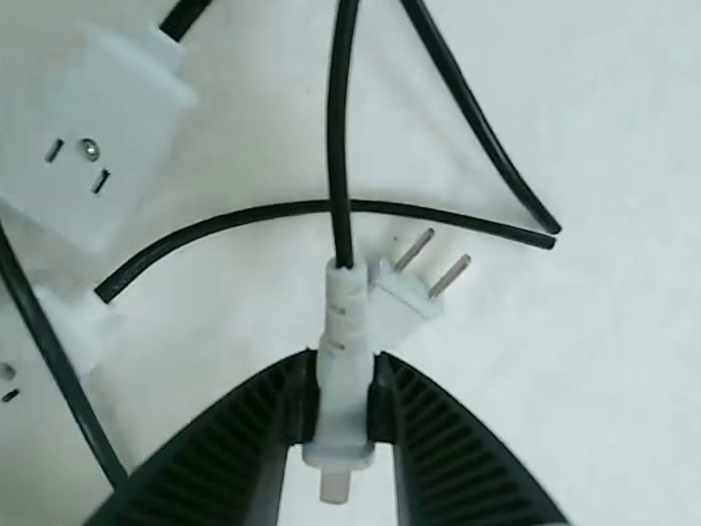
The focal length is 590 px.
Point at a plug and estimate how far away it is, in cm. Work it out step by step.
Location: (80, 168)
Opposite edges: (39, 224), (166, 36)
Size in the image = √((166 − 39)² + (224 − 36)²) = 227 px
Actual size ≈ 5.4 cm
Distance from the camera = focal length × actual size ÷ size in the image = 590 × 5.4 ÷ 227 = 14.0 cm
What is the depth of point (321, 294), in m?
0.17
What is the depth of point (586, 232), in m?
0.17
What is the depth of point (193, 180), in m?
0.16
